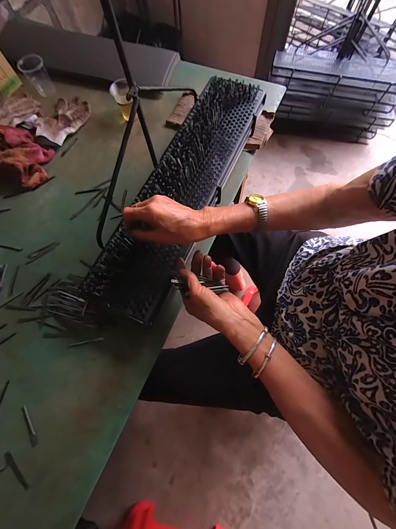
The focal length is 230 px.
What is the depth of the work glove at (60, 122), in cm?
62.2
